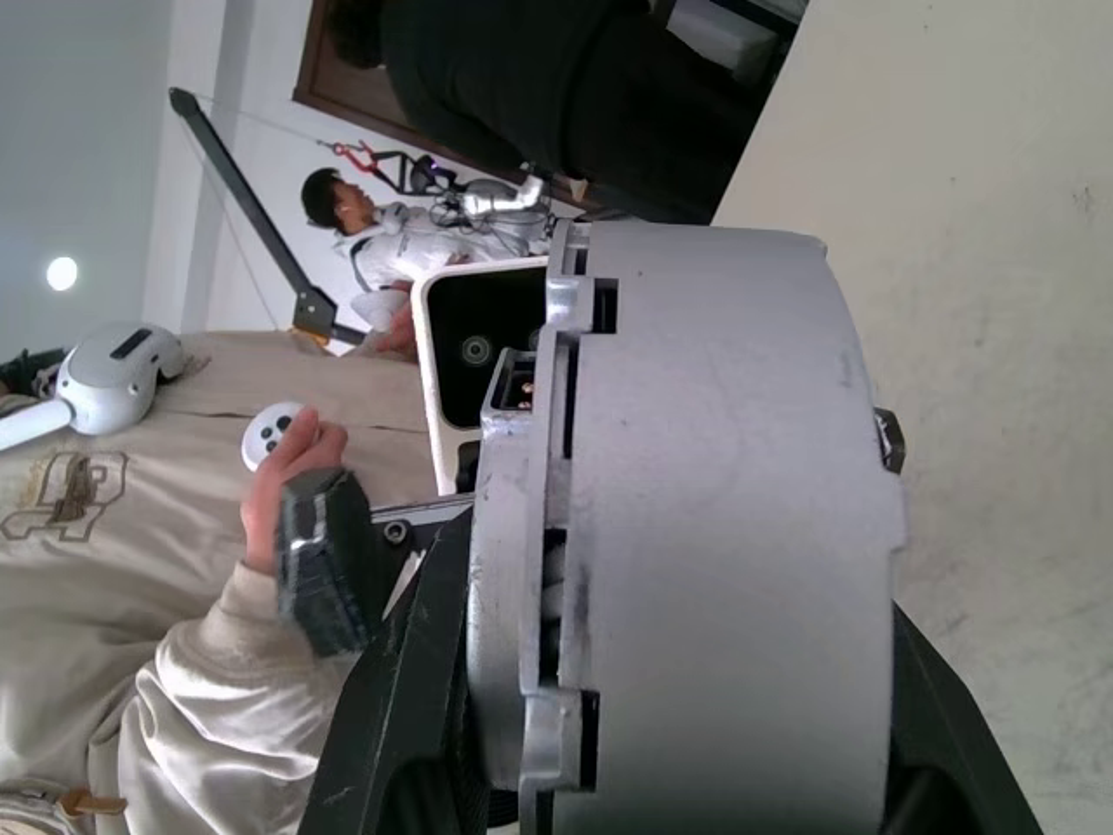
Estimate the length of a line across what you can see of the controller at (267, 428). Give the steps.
Real size ≈ 5.9 cm
Edges: (243, 462), (286, 402)
Size in pixels = √((286 − 243)² + (462 − 402)²) = 74 px
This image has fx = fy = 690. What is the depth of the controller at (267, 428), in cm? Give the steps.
Distance = focal length × real size / size in pixels = 690 × 5.9 / 74 = 55.0 cm
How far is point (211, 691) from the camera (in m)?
0.449
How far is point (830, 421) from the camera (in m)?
0.064
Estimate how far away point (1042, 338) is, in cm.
25.1
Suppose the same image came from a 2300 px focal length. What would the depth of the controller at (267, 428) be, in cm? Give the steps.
Distance = focal length × real size / size in pixels = 2300 × 5.9 / 74 = 183.4 cm
